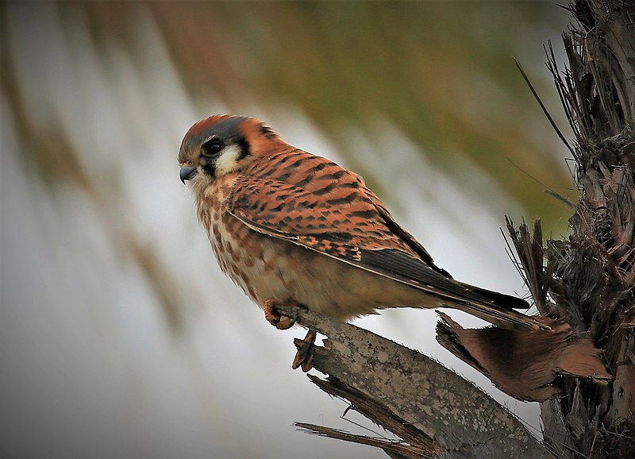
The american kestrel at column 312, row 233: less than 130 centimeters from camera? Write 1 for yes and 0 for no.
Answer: 1
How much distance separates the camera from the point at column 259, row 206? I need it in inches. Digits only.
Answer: 24.4
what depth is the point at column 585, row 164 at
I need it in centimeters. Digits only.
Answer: 57.1
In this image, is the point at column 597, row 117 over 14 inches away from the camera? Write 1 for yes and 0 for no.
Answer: 1
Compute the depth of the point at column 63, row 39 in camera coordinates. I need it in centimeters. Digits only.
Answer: 79.8
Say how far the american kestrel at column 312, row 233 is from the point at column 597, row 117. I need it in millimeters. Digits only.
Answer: 165
